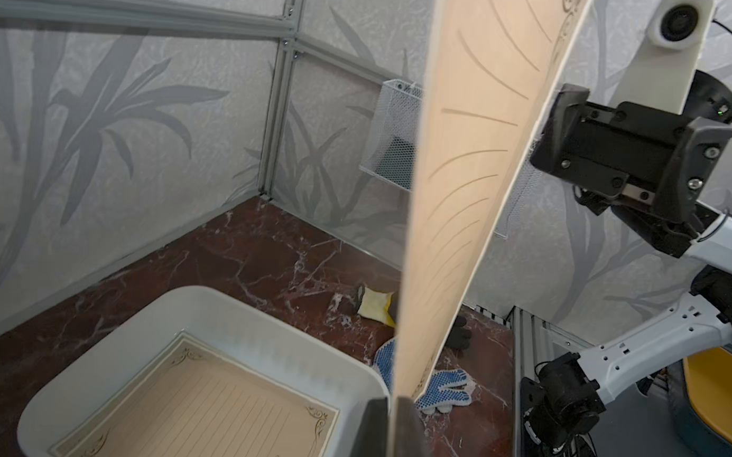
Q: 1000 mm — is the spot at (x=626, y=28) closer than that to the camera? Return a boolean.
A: True
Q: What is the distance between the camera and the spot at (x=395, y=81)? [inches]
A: It's 29.0 in away.
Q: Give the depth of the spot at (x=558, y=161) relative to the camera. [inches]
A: About 11.0 in.
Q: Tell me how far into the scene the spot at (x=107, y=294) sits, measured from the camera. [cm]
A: I'd estimate 58.9 cm.
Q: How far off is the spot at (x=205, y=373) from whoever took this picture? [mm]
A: It's roughly 526 mm from the lens.
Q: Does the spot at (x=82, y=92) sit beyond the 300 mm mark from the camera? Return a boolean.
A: True
